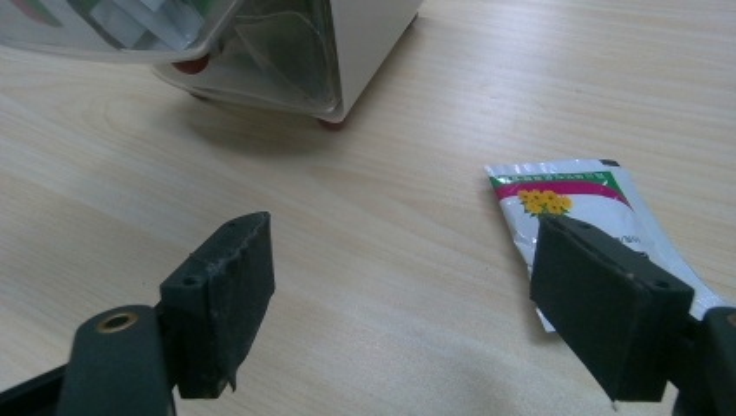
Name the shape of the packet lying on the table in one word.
Rectangular
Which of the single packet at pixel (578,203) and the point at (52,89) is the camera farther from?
the point at (52,89)
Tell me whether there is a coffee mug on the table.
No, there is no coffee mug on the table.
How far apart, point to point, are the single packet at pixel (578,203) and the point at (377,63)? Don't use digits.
five inches
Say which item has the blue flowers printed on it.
The flowers printed on the packet are yellow, not blue.
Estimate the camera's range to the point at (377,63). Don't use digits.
eight inches
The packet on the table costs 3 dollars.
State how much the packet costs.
3 dollars
